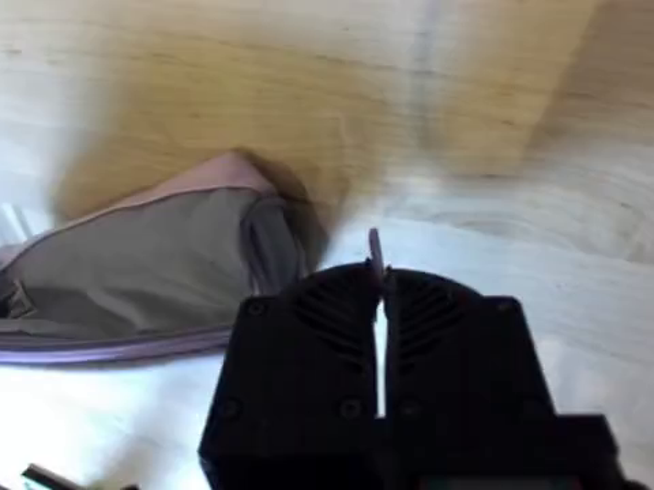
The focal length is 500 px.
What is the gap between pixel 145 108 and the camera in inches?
10.23

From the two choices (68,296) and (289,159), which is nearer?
(289,159)

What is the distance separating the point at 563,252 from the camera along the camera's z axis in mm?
194

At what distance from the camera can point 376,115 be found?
0.204 metres

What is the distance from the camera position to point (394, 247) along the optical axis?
230 mm

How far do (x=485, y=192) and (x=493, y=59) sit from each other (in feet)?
0.170

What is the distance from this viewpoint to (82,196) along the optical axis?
31.5 centimetres

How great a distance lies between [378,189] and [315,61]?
0.196ft

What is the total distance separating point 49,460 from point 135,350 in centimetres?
38.0

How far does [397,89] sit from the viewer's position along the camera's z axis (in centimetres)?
19.5

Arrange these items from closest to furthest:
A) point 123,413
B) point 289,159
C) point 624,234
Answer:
point 624,234 → point 289,159 → point 123,413

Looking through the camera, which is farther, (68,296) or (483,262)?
(68,296)

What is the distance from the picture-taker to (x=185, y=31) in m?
0.228

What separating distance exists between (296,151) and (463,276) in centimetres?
9.5

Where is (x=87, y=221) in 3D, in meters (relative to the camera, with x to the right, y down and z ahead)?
(-0.116, -0.012, 0.256)

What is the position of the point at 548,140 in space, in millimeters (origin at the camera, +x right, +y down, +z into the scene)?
(82, -39, 178)

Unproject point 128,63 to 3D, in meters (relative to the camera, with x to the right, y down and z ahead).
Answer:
(-0.095, -0.088, 0.251)

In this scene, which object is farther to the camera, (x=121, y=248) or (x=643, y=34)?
(x=121, y=248)

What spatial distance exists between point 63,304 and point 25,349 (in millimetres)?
28

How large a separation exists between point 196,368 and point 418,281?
0.750 feet

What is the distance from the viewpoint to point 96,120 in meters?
0.280

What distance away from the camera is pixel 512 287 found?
21.1cm

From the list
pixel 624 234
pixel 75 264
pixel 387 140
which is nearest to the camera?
pixel 624 234
